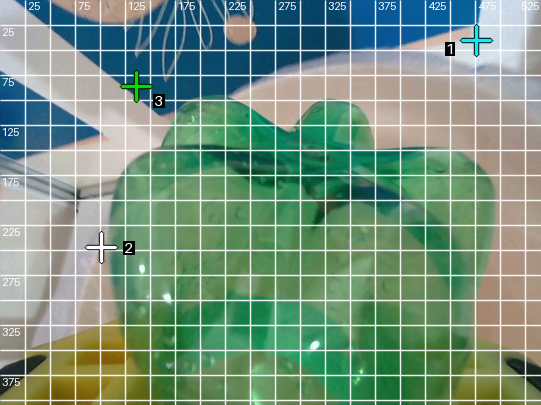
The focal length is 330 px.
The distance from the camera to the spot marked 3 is 43.9 centimeters.
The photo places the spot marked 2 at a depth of 21.1 centimeters.
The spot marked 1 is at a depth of 35.1 centimeters.
